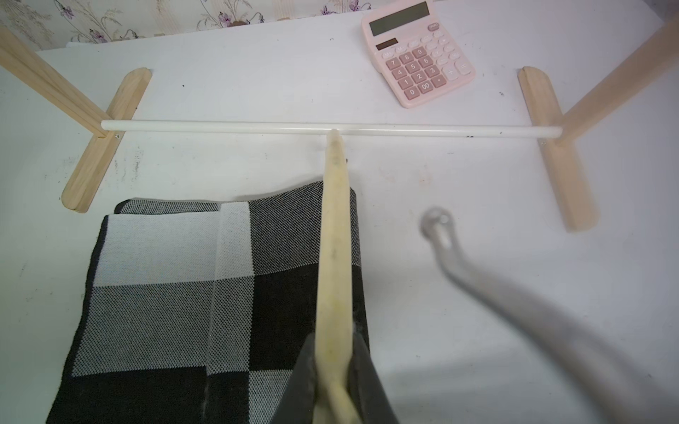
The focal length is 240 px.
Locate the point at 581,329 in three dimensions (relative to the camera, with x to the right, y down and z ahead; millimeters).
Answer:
(232, 106, 223)

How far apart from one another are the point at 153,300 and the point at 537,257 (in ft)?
1.31

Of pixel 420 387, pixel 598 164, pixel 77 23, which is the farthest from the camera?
pixel 77 23

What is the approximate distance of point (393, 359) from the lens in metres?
0.22

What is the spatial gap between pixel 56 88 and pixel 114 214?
0.473 ft

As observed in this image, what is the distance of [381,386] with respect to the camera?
0.07 meters

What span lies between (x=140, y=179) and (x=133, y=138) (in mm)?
71

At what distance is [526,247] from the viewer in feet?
0.83

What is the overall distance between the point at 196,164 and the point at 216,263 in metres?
0.14

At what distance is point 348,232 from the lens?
0.320 ft

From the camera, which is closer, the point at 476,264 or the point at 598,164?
the point at 476,264

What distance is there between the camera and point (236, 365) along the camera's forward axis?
8.69 inches

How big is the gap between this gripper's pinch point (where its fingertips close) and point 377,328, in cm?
15.1

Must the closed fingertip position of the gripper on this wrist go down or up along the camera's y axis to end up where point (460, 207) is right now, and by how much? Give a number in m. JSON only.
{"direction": "up", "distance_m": 0.052}

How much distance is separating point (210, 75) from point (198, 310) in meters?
0.33

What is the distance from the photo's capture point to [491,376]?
0.691 ft

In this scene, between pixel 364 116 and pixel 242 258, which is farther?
pixel 364 116

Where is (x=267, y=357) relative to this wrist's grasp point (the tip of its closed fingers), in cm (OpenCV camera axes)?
(-6.3, 7.9, 12.6)

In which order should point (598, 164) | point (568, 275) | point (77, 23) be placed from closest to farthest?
point (568, 275) < point (598, 164) < point (77, 23)

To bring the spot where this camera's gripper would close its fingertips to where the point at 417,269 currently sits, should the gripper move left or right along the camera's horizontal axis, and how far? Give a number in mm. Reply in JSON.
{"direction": "right", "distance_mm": 85}

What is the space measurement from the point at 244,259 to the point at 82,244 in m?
0.20

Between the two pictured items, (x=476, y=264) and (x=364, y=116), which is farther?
(x=364, y=116)

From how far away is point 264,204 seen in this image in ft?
0.90

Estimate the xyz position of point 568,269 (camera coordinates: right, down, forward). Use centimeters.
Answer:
(23.9, 5.8, 24.3)

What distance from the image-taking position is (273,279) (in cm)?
24.6

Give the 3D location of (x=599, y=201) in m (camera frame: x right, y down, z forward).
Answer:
(0.300, -0.008, 0.269)

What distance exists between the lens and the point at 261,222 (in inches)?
10.53
